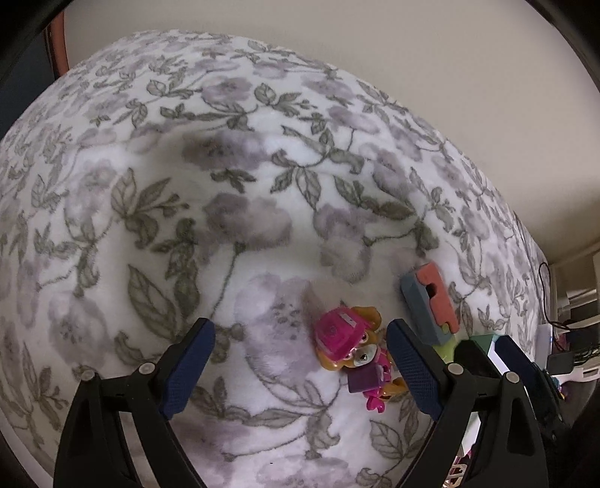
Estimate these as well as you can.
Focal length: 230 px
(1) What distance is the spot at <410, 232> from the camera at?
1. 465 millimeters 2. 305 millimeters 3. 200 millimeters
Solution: 3
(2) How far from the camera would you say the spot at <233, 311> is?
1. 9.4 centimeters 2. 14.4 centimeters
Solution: 2
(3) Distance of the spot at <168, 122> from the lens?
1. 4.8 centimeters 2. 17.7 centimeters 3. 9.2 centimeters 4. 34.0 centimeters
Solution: 2
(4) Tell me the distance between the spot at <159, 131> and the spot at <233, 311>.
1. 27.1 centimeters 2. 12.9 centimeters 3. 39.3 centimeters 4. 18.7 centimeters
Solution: 4
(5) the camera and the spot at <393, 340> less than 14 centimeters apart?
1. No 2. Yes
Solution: 2
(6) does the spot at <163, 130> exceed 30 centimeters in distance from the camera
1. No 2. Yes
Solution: 1
